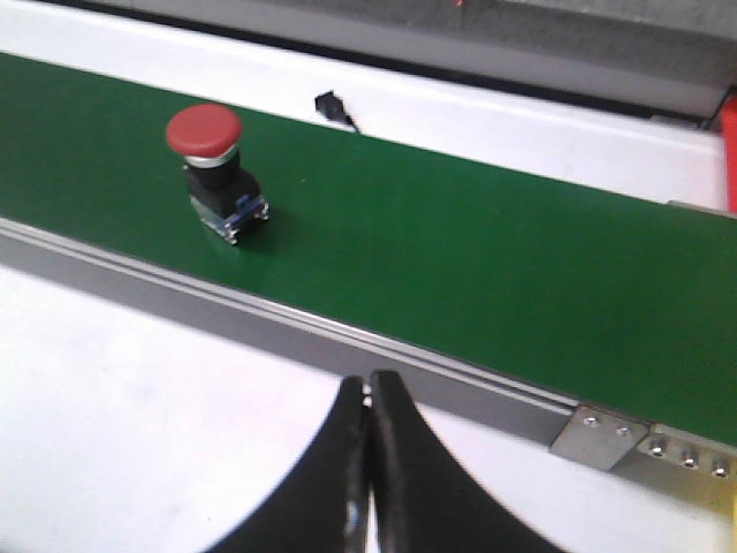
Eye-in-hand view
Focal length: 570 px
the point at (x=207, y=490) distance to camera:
32.1 cm
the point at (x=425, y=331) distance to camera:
29.9 cm
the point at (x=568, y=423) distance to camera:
29.2 cm
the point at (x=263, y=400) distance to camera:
35.1 cm
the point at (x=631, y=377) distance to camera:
28.1 cm
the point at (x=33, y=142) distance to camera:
39.4 cm
